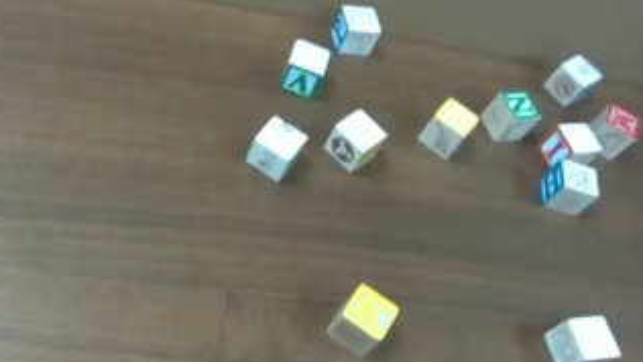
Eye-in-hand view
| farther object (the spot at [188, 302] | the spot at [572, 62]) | The spot at [572, 62] |
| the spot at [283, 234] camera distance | 47.2 centimeters |
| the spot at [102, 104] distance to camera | 48.5 centimeters |
